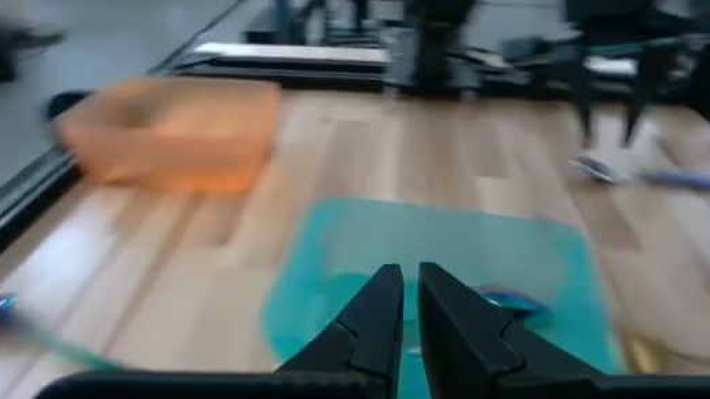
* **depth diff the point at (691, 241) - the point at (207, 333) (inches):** 2.6
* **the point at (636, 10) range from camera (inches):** 12.8
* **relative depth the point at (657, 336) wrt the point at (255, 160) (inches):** -5.8
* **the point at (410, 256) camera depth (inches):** 13.3
